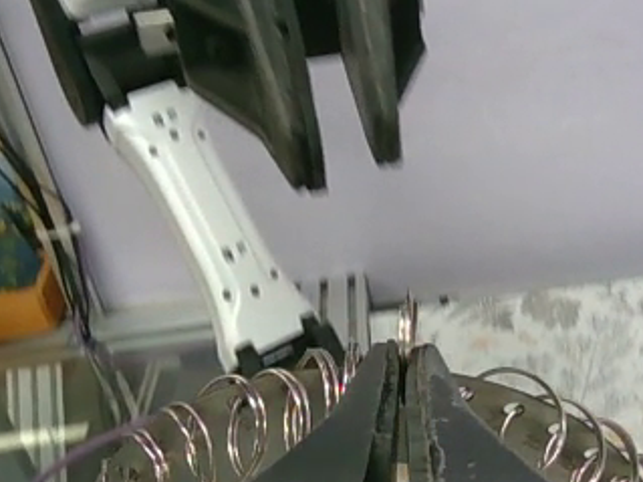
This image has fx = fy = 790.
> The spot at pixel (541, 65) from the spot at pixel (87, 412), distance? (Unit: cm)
Straight line: 53.0cm.
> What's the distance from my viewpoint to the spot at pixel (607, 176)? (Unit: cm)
I'd estimate 79.0cm.
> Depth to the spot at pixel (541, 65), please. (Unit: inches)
Looks like 29.0in.
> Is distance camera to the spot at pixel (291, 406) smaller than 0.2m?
No
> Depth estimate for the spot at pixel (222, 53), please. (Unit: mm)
The spot at pixel (222, 53) sits about 198mm away.
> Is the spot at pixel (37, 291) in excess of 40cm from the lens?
Yes
